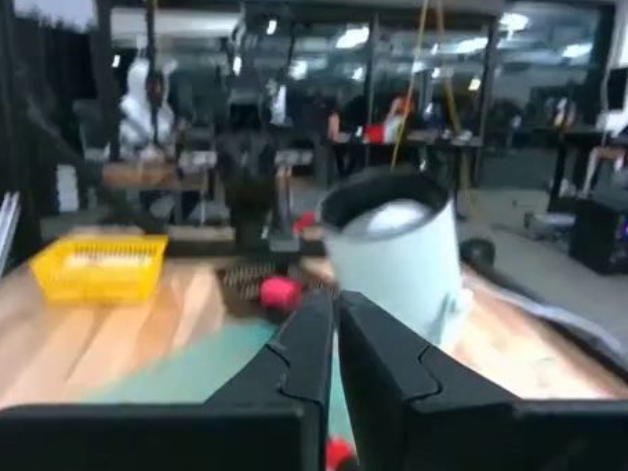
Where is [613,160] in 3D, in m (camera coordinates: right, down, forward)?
(2.325, -0.580, 3.558)

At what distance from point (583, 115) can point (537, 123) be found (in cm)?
64.4

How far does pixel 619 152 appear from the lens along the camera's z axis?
133.90 inches

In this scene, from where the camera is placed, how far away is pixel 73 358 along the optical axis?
0.452m

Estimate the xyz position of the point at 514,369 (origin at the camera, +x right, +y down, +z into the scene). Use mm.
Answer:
(207, 138, 471)

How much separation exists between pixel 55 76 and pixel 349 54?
8.389 feet

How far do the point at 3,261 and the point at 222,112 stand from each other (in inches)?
15.35

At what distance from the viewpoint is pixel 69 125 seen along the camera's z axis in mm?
2282

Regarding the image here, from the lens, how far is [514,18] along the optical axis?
440.3cm

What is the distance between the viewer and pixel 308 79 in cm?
422.0

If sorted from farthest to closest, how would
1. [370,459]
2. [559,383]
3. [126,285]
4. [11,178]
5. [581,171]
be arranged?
[581,171] > [11,178] > [126,285] > [559,383] > [370,459]

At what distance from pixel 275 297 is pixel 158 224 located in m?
0.296

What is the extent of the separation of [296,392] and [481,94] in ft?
16.328

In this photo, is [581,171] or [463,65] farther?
[463,65]

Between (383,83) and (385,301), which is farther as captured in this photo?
(383,83)

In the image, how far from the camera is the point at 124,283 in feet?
1.869

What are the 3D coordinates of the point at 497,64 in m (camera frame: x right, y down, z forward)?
(1.806, -1.688, 4.491)

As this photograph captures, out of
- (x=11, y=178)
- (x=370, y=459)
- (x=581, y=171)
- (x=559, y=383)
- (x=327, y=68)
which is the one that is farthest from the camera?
(x=327, y=68)

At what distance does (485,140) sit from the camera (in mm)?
4661

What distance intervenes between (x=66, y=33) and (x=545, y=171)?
451.4 cm

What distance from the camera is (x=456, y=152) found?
4.627 m

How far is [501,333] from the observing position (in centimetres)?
54.8

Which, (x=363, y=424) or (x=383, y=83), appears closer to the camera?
(x=363, y=424)
